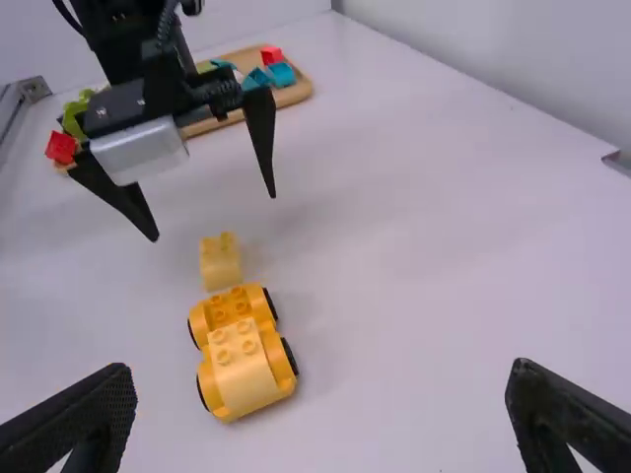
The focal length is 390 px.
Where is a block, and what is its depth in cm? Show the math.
Position in the image: (281, 73)
Edge pixels: (270, 77), (293, 71)
Apparent span = sqrt((293 - 270)**2 + (77 - 71)**2) = 24 px
Physical span ~ 3.6 cm
Distance from the camera = focal length * physical span / apparent span = 390 * 3.6 / 24 = 58.5 cm
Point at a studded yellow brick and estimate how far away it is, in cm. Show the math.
Position in the image: (220, 256)
Edge pixels: (200, 264), (240, 258)
Apparent span = sqrt((240 - 200)**2 + (264 - 258)**2) = 40 px
Physical span ~ 3.4 cm
Distance from the camera = focal length * physical span / apparent span = 390 * 3.4 / 40 = 33.1 cm
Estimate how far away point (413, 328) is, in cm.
27.2
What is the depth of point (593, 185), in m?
0.345
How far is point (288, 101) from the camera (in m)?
0.550
